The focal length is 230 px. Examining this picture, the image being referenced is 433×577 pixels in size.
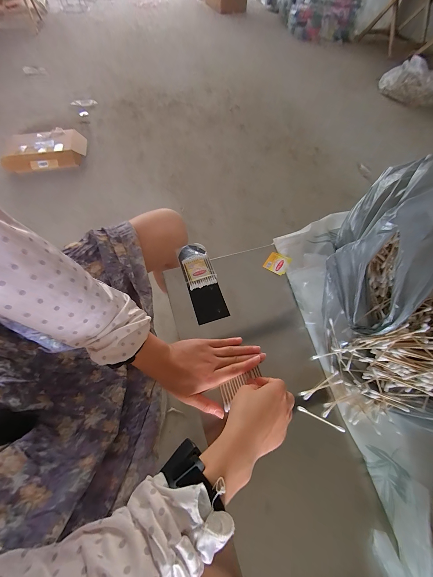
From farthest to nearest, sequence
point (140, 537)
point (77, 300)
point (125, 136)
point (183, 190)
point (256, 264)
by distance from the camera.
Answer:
point (125, 136), point (183, 190), point (256, 264), point (77, 300), point (140, 537)

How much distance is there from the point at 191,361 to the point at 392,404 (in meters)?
0.303

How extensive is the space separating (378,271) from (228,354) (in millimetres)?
301

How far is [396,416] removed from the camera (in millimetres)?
332

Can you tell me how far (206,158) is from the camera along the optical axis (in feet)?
4.824

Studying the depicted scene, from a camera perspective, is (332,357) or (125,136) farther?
(125,136)

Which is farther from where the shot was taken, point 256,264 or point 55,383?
point 256,264

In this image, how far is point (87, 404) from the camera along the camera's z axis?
359 millimetres

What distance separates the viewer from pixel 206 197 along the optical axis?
4.460ft

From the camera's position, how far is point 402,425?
1.085 feet

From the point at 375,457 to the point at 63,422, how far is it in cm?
45.4

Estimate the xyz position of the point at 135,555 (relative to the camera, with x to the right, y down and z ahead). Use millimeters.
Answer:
(-59, 192, 163)

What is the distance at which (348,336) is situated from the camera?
1.255 ft

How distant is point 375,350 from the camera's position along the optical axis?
34.3 centimetres

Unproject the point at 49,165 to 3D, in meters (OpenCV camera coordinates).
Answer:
(-0.980, -0.722, 1.321)

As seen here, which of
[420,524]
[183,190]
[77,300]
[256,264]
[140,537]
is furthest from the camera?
[183,190]

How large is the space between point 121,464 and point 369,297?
46.3 centimetres

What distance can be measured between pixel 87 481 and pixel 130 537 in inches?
5.84

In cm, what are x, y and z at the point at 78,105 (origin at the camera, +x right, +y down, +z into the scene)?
(-109.2, -144.3, 178.1)

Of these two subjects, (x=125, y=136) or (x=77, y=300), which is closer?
(x=77, y=300)

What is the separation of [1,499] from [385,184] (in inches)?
26.15

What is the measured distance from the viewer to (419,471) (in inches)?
12.08

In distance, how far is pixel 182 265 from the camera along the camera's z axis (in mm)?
468
